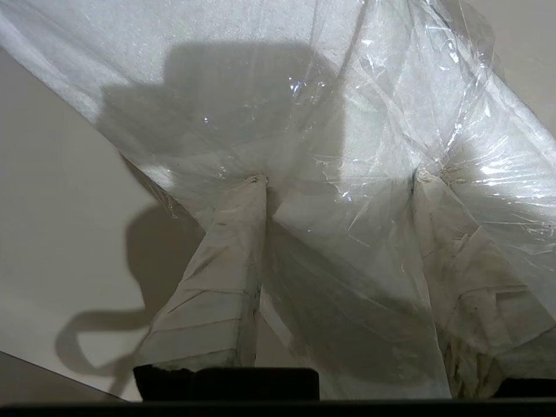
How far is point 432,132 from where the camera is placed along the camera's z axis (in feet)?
0.416

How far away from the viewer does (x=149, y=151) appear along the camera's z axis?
129 mm

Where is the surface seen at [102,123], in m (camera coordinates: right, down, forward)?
(-0.059, -0.028, 0.129)

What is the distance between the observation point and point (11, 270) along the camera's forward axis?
117mm

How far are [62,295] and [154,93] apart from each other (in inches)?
2.80

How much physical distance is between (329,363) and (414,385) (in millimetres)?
35

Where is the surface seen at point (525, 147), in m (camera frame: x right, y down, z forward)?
(0.088, -0.022, 0.125)

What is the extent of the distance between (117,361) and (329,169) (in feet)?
0.319

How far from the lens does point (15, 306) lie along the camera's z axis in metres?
0.121

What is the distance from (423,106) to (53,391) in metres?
0.159

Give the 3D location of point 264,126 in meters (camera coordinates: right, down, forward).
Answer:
(-0.004, -0.028, 0.130)

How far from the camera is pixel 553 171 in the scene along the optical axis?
0.126 meters

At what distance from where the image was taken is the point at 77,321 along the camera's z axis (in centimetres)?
12.4

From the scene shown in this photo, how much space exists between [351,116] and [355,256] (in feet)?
0.160

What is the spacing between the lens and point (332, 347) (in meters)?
0.137

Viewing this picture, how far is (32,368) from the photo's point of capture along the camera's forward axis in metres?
0.129

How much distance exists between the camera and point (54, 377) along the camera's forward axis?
0.130 metres

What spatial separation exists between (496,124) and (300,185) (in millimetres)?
72
